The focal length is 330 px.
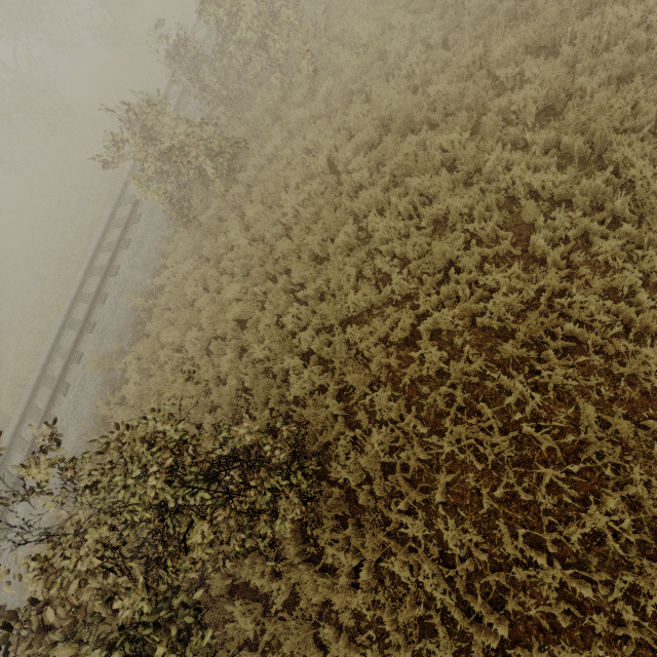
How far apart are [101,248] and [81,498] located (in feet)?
39.3

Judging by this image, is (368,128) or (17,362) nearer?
(368,128)

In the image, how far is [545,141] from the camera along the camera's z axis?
18.8ft

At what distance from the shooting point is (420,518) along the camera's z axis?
197 inches

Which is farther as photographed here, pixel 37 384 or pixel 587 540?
pixel 37 384

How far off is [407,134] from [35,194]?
83.6 feet

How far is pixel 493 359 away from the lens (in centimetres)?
522

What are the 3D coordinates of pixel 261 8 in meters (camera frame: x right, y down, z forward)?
(-1.76, -8.35, 8.58)

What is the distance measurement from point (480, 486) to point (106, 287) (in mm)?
12442

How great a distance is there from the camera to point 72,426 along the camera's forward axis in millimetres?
9828

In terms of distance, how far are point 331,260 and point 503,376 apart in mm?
4078

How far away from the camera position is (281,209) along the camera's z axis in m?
8.59

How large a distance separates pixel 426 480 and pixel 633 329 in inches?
142

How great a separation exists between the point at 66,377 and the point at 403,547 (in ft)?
37.3

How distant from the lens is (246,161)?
9992 mm

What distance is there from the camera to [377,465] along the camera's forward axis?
5.41 meters

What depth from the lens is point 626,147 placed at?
4645 mm

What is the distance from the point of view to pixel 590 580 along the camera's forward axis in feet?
12.9

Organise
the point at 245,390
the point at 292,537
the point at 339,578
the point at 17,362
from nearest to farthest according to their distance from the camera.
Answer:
the point at 339,578 < the point at 292,537 < the point at 245,390 < the point at 17,362

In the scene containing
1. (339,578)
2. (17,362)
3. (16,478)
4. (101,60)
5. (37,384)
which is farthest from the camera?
(101,60)

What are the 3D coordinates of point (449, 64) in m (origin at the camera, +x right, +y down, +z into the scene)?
(2.60, -5.70, 7.08)

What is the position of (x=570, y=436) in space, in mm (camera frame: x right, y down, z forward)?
(3171, 1420, 4309)

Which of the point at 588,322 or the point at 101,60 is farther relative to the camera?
the point at 101,60
